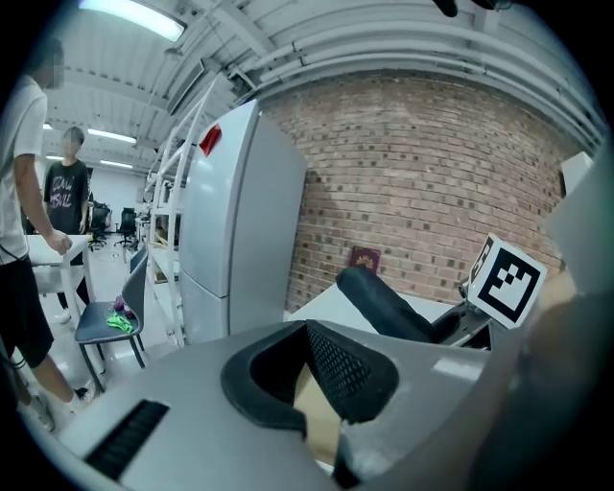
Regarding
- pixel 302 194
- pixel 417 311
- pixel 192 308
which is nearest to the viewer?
pixel 417 311

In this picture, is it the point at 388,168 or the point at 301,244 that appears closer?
the point at 388,168

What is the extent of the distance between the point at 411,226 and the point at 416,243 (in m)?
0.10

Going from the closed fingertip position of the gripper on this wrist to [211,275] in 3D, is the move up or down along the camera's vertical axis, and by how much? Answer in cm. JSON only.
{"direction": "down", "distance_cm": 6.8}

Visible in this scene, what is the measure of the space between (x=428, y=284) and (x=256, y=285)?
97.0 centimetres

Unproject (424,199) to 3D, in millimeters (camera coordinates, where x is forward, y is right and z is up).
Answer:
(688, 685, 277)

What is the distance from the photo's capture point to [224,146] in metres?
0.51

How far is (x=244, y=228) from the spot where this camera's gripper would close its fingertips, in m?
0.57

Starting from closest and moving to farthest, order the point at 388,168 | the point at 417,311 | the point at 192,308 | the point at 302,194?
the point at 417,311 → the point at 192,308 → the point at 388,168 → the point at 302,194

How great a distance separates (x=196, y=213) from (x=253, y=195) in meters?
0.32

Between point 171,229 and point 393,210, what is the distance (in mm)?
1334

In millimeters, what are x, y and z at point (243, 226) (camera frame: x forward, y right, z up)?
(585, -269, 88)

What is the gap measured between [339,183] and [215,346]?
3.335 feet

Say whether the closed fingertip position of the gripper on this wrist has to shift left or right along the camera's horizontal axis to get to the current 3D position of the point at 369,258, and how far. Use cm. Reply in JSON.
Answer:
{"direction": "right", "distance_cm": 35.6}

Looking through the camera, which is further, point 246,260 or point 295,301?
point 295,301

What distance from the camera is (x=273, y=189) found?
2.313 ft

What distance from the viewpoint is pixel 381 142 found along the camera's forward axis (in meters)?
0.77

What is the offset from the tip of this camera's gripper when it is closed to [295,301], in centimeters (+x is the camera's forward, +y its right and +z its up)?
(97.6, -9.8, -36.8)

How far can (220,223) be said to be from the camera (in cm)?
52.0

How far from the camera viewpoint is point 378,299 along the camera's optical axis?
20.4 centimetres

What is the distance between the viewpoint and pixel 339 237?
3.040ft

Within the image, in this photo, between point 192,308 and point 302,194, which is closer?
point 192,308

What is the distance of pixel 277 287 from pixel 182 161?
3.275ft

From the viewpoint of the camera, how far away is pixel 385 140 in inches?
29.93

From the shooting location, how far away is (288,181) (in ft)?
2.61

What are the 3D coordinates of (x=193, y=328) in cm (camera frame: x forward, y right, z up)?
(70.0, -70.5, -50.6)

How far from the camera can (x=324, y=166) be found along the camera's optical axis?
0.96 m
